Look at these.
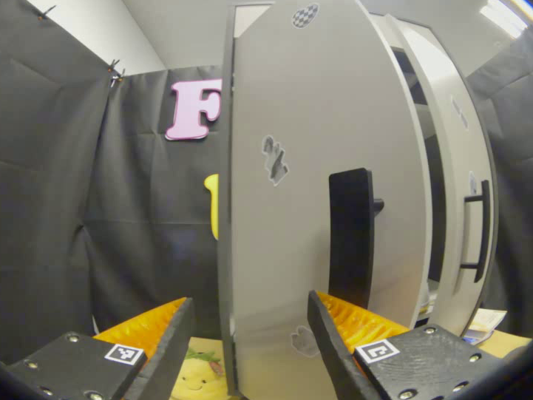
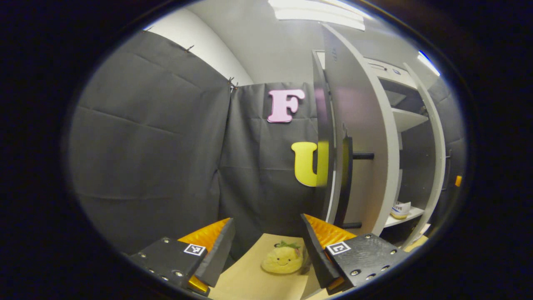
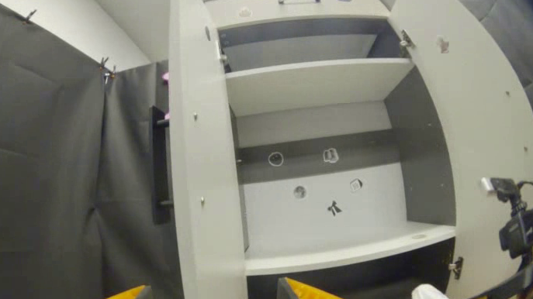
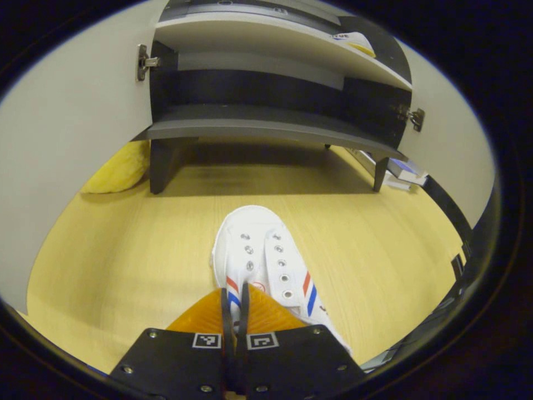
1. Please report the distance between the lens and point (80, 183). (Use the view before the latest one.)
about 29.3 inches
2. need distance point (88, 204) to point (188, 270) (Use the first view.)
about 22.5 inches
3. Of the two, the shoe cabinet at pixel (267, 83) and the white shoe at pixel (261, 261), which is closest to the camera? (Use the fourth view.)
the white shoe
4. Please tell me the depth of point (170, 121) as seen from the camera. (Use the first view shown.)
about 39.2 inches
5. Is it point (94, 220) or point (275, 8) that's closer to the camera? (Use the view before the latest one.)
point (275, 8)
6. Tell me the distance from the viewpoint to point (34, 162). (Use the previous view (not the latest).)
about 26.4 inches
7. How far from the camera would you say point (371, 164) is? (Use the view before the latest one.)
about 28.5 inches
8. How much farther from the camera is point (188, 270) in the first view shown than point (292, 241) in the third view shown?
8.7 inches
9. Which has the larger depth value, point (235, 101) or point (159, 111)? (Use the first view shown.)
point (159, 111)
